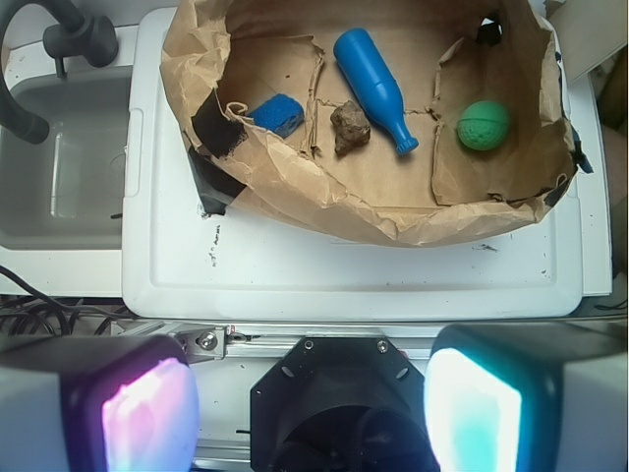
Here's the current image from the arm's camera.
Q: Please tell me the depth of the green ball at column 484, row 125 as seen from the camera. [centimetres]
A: approximately 24.5 cm
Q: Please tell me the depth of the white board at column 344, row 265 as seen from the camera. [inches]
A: approximately 10.8 in
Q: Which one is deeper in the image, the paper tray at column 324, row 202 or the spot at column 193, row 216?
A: the spot at column 193, row 216
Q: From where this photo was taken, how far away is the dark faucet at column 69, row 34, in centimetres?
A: approximately 27.5 cm
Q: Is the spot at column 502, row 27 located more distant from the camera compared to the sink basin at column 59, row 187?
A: no
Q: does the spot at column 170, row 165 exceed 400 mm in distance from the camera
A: no
